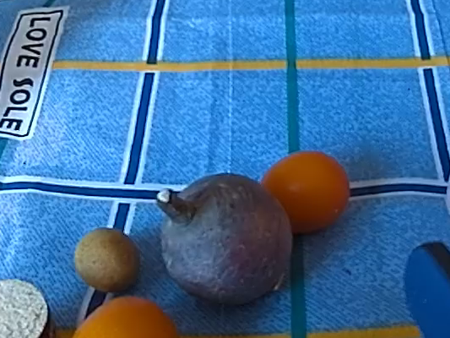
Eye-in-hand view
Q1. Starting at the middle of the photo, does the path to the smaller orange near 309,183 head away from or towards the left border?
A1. away from

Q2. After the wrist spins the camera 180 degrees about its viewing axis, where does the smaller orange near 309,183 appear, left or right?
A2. left

